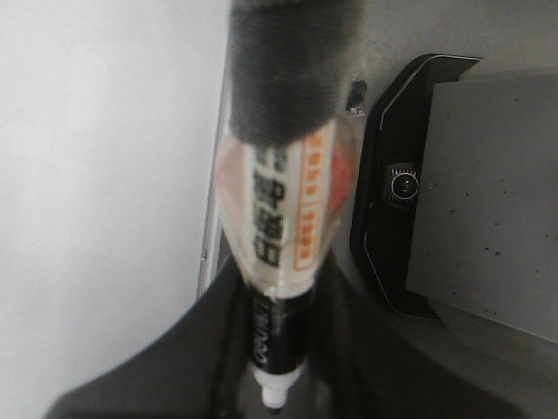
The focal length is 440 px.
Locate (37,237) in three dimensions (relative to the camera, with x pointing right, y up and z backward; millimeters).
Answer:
(-126, -14, -236)

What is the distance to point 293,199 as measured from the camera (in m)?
0.086

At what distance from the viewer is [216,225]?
1.107 ft

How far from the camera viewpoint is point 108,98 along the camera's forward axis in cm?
25.4

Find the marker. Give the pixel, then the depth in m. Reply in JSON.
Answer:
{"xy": [281, 218], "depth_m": 0.088}

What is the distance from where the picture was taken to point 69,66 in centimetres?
23.3

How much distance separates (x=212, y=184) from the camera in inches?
12.99

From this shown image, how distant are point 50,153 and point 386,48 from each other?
89.3 cm

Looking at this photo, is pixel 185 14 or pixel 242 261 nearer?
pixel 242 261

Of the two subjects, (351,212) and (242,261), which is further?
(351,212)

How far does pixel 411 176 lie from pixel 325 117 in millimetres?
773

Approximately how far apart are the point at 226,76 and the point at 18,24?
144 mm

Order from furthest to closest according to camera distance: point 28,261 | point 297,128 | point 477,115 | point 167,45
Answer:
point 477,115 > point 167,45 > point 28,261 > point 297,128

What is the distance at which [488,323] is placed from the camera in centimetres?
59.2

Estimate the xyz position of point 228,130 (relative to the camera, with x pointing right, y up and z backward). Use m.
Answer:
(-0.038, 0.059, -0.332)

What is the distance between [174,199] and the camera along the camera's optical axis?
30.4cm

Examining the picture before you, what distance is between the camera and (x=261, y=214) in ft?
0.291

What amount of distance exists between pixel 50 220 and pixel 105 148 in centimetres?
5.0
